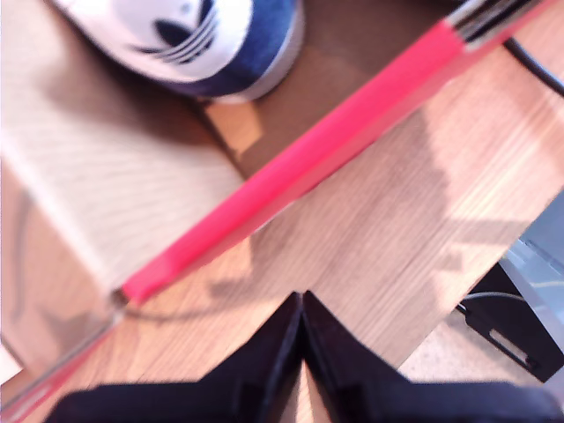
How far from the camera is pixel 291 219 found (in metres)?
0.193

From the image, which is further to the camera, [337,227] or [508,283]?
[508,283]

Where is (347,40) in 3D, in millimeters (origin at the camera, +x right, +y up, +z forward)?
(24, 77, 173)

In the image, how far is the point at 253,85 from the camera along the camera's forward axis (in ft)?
0.511

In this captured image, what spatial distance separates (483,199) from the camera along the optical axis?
0.172 metres

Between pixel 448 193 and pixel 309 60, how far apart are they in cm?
8.5

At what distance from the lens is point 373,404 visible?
0.053 m

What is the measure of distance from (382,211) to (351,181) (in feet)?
0.065

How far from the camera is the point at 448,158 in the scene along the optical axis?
17.1 cm

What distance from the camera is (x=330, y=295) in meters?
0.196

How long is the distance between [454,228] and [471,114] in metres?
0.049

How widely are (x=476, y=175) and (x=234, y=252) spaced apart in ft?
0.387

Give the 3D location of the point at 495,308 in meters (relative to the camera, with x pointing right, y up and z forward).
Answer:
(0.374, -0.164, 0.737)

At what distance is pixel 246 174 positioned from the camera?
193 millimetres

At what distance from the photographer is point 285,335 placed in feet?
0.326

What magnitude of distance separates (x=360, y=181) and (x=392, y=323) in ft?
0.231

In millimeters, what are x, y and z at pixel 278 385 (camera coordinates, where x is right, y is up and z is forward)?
(-3, -34, 83)

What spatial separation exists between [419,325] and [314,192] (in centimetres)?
8.1

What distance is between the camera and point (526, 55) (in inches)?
6.13

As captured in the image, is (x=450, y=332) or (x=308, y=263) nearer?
(x=308, y=263)

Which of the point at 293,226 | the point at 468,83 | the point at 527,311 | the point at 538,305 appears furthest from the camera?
the point at 527,311

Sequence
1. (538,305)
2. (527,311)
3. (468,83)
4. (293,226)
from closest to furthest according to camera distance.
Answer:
(468,83), (293,226), (538,305), (527,311)
